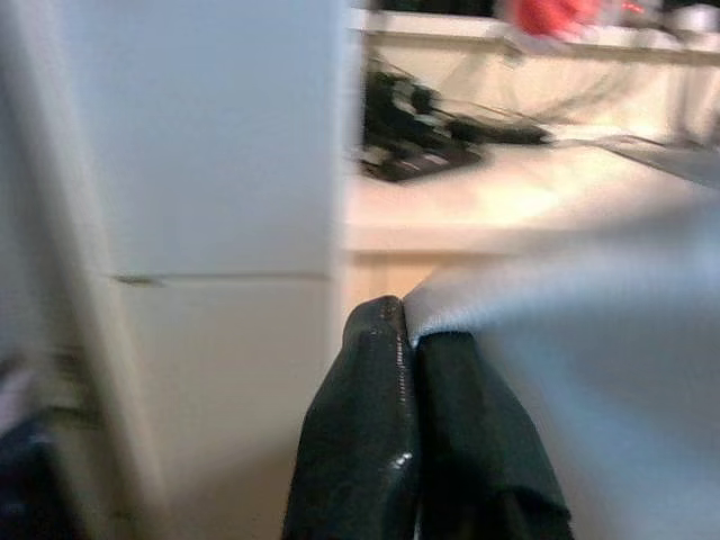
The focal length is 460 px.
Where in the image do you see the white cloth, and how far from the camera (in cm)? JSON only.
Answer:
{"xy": [608, 372], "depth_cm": 8.1}

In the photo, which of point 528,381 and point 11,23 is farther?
point 11,23

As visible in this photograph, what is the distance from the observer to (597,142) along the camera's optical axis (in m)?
0.808

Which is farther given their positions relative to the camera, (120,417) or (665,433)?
(120,417)

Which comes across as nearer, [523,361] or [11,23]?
[523,361]

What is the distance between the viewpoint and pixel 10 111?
19.4 cm

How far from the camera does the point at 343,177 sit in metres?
0.245

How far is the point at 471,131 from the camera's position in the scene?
769 millimetres

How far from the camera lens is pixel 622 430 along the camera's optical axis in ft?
0.279

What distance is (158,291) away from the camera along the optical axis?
25.4cm

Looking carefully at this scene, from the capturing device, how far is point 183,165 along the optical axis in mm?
225

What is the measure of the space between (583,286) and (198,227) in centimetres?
20.8

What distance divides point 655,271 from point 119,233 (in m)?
0.238

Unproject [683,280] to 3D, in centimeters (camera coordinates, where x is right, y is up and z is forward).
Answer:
(5.2, -0.2, 7.4)

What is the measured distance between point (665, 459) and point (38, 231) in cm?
26.0

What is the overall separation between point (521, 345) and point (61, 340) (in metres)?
0.260

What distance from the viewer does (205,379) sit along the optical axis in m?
0.287

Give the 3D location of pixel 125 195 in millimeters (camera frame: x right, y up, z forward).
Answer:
(-120, 37, 227)
